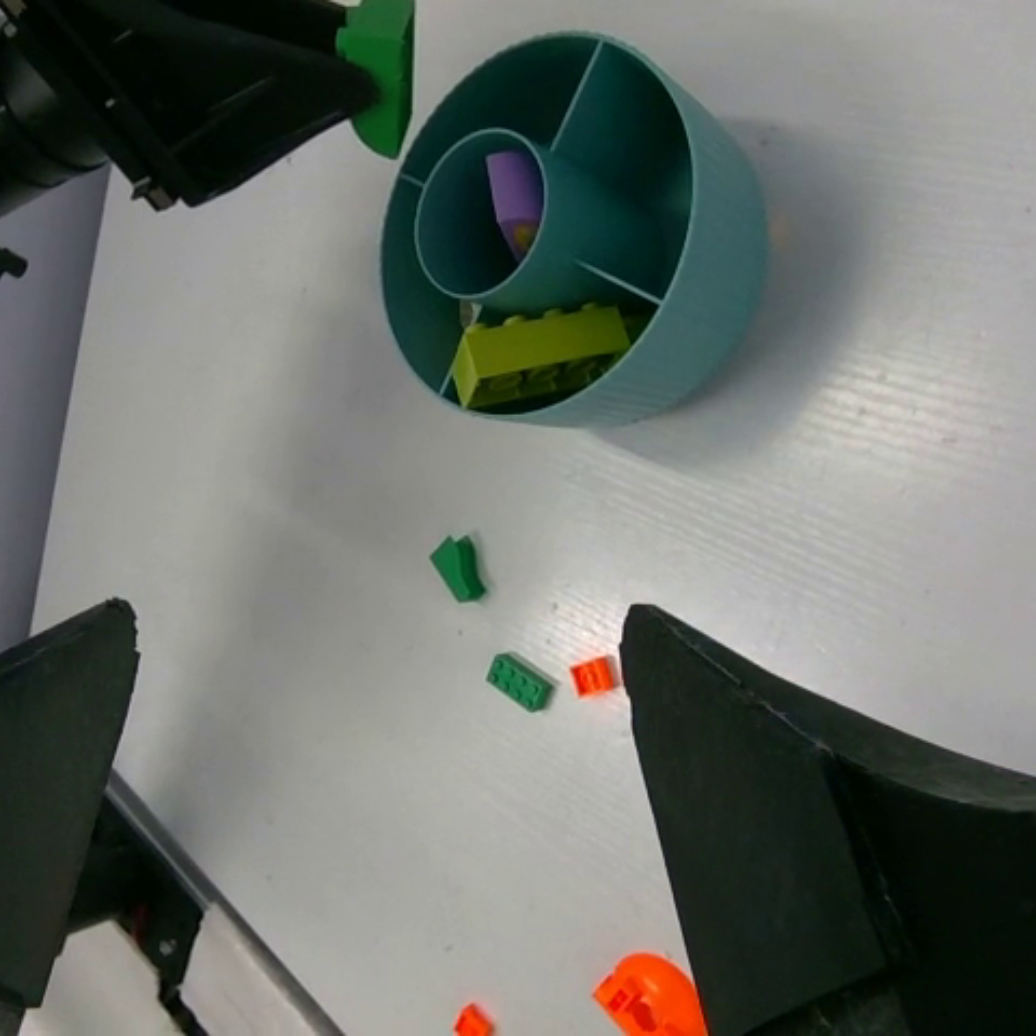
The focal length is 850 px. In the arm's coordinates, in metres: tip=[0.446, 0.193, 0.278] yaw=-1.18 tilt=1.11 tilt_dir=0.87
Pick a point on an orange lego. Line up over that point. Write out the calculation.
Orange lego: pixel (650, 998)
Where the gripper would land: (839, 580)
Error right in the picture ≈ -0.083 m
Error up in the picture ≈ -0.193 m
Picture right, in the arm's axes = (cos(yaw), sin(yaw)) = (cos(-1.18), sin(-1.18)) = (0.381, -0.925)
Picture up, in the arm's axes = (-sin(yaw), cos(yaw)) = (0.925, 0.381)
Move = error right * picture right + error up * picture up = -0.083 * (0.381, -0.925) + (-0.193) * (0.925, 0.381) = (-0.210, 0.003) m
Goal = tip + move = (0.446, 0.193) + (-0.210, 0.003) = (0.236, 0.196) m
Length of the move = sqrt((-0.210)^2 + 0.003^2) = 0.210 m
Lined up to begin with (within 0.02 m)? 0.210 >= 0.02, so no
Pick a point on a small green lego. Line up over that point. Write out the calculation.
Small green lego: pixel (514, 678)
Where the gripper would land: (839, 580)
Error right in the picture ≈ -0.156 m
Error up in the picture ≈ -0.054 m
Picture right, in the arm's axes = (cos(yaw), sin(yaw)) = (cos(-1.18), sin(-1.18)) = (0.381, -0.925)
Picture up, in the arm's axes = (-sin(yaw), cos(yaw)) = (0.925, 0.381)
Move = error right * picture right + error up * picture up = -0.156 * (0.381, -0.925) + (-0.054) * (0.925, 0.381) = (-0.109, 0.124) m
Goal = tip + move = (0.446, 0.193) + (-0.109, 0.124) = (0.337, 0.317) m
Length of the move = sqrt((-0.109)^2 + 0.124^2) = 0.165 m
Lined up to begin with (within 0.02 m)? 0.165 >= 0.02, so no
